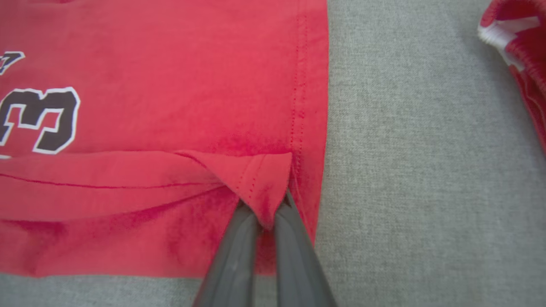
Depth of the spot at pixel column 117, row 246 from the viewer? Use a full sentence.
In camera coordinates, the spot at pixel column 117, row 246 has a depth of 10 centimetres.
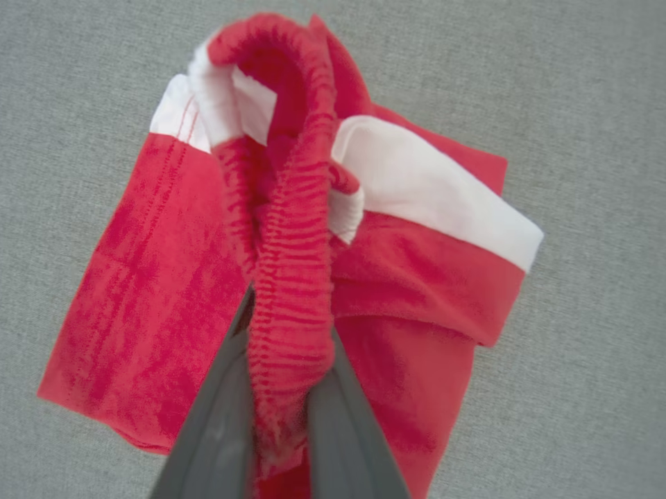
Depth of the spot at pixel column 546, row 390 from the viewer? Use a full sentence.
In camera coordinates, the spot at pixel column 546, row 390 has a depth of 17 centimetres.
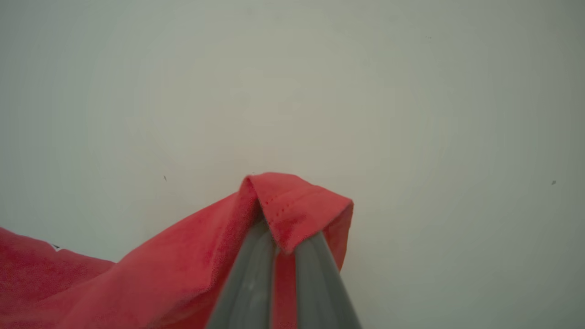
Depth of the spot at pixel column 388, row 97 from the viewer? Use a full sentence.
In camera coordinates, the spot at pixel column 388, row 97 has a depth of 31 centimetres.
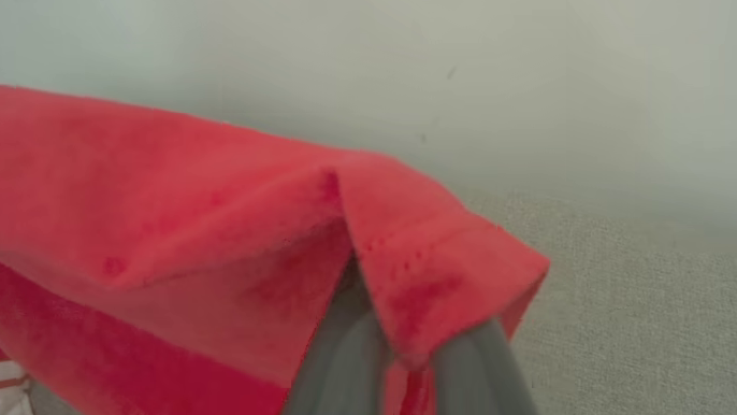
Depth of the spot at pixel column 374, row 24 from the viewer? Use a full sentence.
In camera coordinates, the spot at pixel column 374, row 24 has a depth of 49 centimetres.
